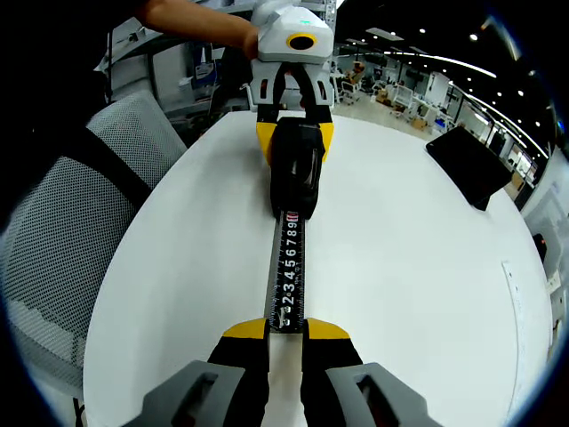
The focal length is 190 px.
| distant one of point <365, 100>, the case near <295, 164> | point <365, 100> |
| more distant: point <164, 235> or the blade near <289, 280> | point <164, 235> |
| the blade near <289, 280> → the case near <295, 164> length | 9 cm |
| Distance (point <365, 100>, point <164, 235>) | 464 cm |
| point <270, 112> range from camera | 18 cm |
